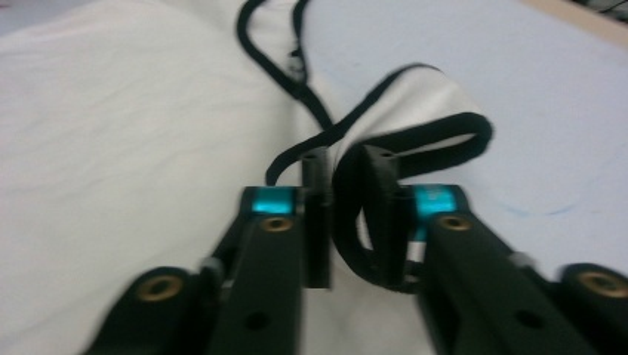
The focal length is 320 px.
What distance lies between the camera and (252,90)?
20.5 cm

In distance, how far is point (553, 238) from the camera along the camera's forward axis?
149 millimetres

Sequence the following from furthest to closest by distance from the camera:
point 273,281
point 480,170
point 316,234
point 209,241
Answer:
1. point 480,170
2. point 209,241
3. point 316,234
4. point 273,281

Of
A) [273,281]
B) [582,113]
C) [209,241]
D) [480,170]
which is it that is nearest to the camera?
[273,281]

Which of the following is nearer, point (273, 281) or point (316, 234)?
point (273, 281)

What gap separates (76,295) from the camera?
0.427 feet

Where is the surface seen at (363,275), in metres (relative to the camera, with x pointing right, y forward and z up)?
(0.019, 0.124, -0.038)

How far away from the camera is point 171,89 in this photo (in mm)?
205

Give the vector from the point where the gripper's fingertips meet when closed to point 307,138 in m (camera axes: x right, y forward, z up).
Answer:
(-0.012, 0.069, 0.028)

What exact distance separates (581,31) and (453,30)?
99mm

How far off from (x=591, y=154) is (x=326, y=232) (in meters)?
0.18

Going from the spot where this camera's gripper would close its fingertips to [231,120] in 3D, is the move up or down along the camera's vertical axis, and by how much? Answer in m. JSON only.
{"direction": "up", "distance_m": 0.040}

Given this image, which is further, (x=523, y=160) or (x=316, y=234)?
(x=523, y=160)

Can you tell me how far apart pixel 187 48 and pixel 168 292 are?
0.22 m

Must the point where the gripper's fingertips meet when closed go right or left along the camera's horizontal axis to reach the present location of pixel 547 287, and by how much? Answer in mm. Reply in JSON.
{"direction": "right", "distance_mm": 35}

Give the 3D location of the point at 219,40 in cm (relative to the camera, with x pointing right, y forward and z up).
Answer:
(-6.9, 23.7, 10.1)

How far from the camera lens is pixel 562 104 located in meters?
0.20

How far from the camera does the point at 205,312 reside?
5.9cm

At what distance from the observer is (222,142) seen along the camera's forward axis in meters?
0.18

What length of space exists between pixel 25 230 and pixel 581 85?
0.33 metres

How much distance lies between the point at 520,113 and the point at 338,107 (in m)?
0.11

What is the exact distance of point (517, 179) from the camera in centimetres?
16.8

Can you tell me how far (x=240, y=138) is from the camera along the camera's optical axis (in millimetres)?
181

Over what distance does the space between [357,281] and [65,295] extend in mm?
119

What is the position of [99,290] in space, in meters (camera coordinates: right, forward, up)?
(-0.088, 0.131, -0.047)

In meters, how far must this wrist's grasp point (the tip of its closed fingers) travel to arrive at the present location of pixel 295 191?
0.03

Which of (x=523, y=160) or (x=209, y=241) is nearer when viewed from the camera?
(x=209, y=241)
